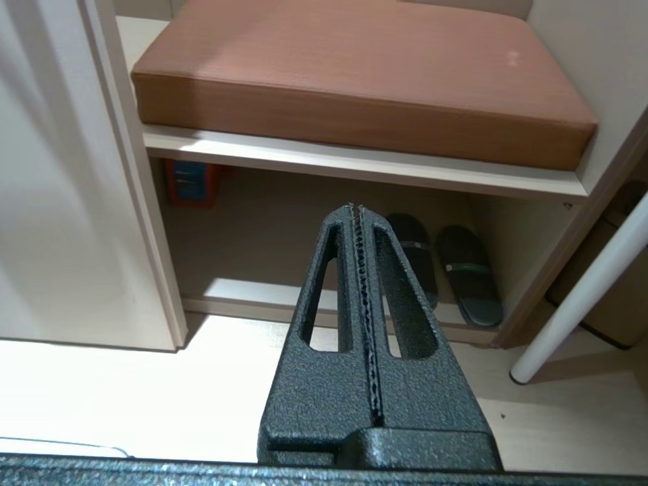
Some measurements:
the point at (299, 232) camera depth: 1070 mm.
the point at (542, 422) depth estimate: 855 mm.
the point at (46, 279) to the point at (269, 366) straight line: 436 mm.
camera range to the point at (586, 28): 718 mm.
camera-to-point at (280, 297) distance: 942 mm.
